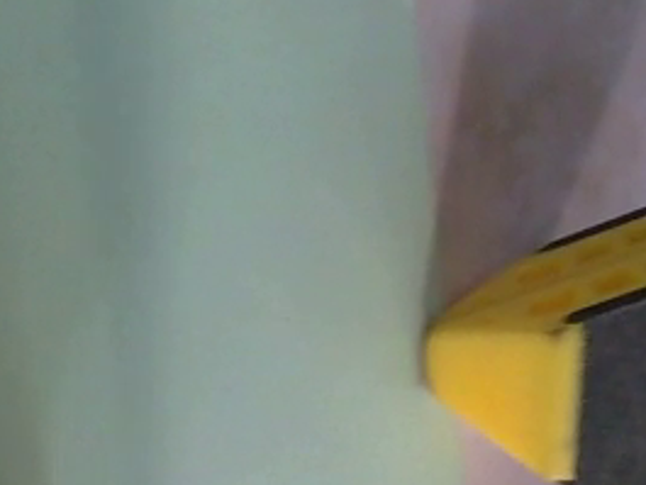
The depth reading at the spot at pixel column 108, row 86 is 142 mm.
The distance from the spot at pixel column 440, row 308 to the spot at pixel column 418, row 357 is 12 mm.
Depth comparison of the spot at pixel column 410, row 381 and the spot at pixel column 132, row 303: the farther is the spot at pixel column 410, row 381.
